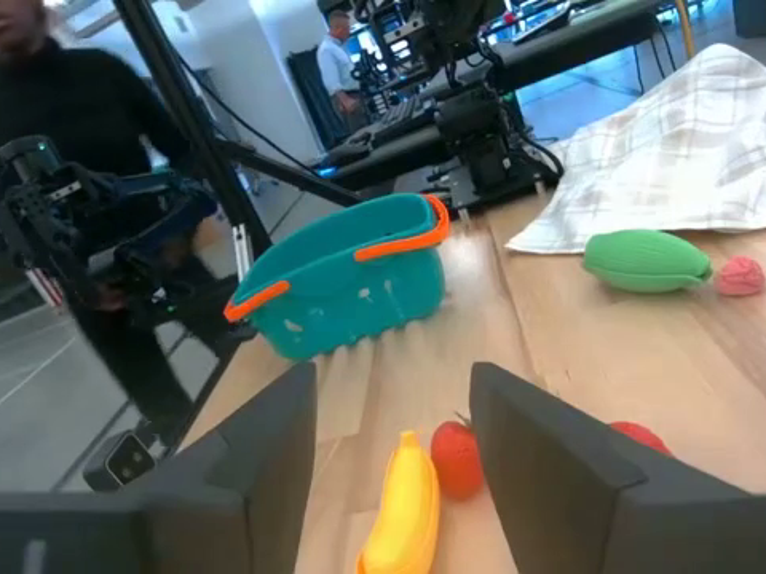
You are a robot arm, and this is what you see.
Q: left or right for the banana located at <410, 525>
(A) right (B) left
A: (A) right
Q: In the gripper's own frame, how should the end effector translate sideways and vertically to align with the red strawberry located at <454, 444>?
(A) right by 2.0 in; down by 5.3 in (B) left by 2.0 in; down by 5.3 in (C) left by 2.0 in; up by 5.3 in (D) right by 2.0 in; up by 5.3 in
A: (A) right by 2.0 in; down by 5.3 in
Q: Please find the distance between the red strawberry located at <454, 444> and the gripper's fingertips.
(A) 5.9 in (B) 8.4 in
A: (B) 8.4 in
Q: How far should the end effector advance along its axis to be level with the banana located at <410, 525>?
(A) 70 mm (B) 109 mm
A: (B) 109 mm
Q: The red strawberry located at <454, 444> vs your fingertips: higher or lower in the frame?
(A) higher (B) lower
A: (B) lower
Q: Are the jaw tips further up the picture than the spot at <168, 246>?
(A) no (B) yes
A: (A) no
